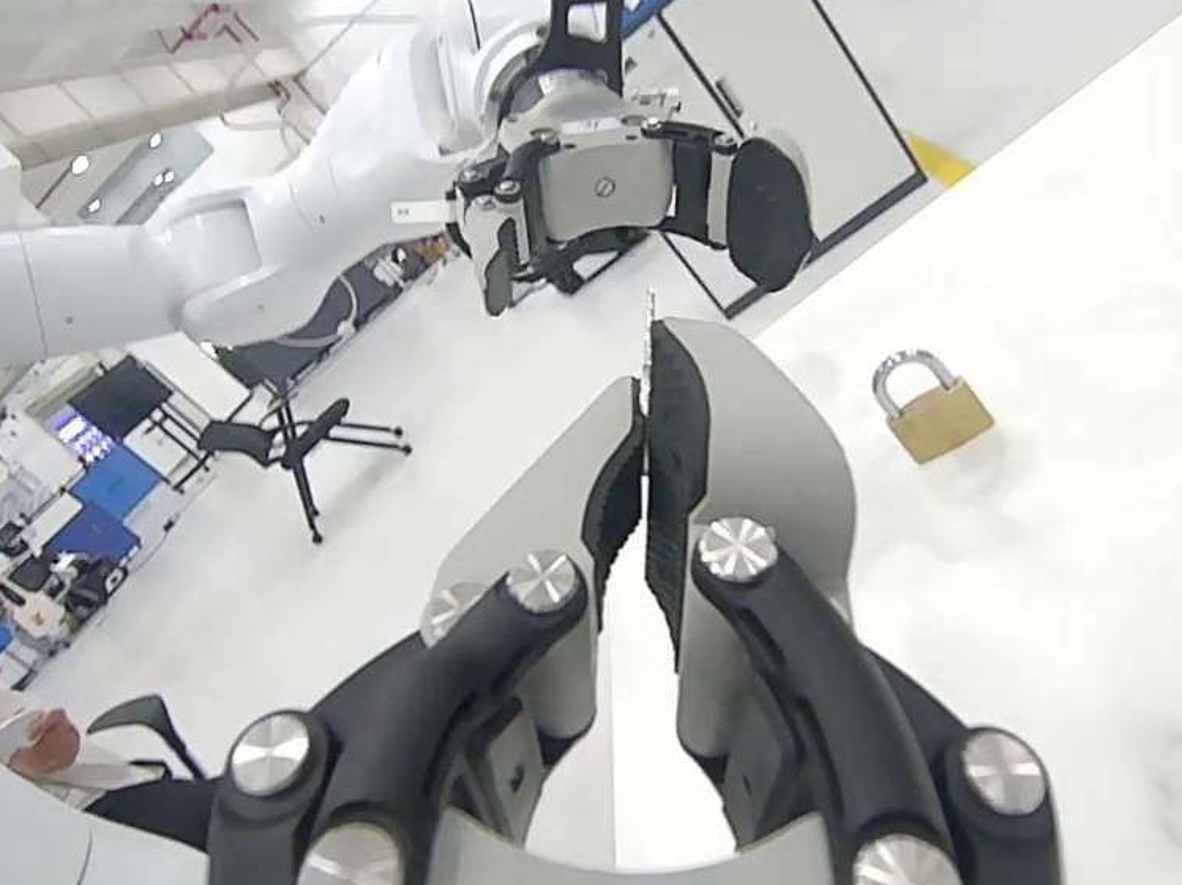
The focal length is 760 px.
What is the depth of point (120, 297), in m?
0.46
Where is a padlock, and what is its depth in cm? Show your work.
Location: (944, 418)
Endpoints: (891, 426), (959, 379)
Size in the image = √((959 - 891)² + (426 - 379)²) = 83 px
Actual size ≈ 4.1 cm
Depth = focal length × actual size / size in the image = 760 × 4.1 / 83 = 37.5 cm
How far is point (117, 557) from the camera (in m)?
4.78
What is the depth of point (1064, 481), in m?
0.32
